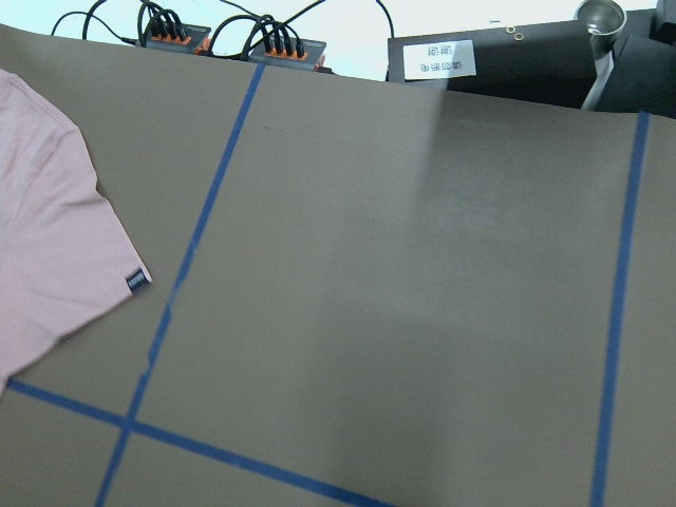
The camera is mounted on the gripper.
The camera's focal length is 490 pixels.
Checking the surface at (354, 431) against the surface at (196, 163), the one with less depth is the surface at (354, 431).
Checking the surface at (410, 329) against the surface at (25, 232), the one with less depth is the surface at (410, 329).
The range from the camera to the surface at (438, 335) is 0.439 m.
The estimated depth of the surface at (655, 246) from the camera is 0.438 m.
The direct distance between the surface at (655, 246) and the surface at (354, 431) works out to 0.315 m.
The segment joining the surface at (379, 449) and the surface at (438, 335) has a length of 0.111 m.
